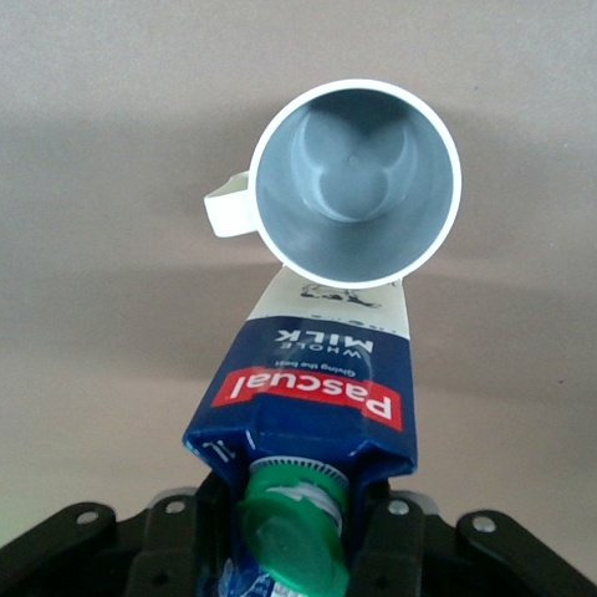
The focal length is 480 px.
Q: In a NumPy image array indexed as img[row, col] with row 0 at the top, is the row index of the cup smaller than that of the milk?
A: yes
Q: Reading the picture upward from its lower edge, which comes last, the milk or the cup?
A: the cup
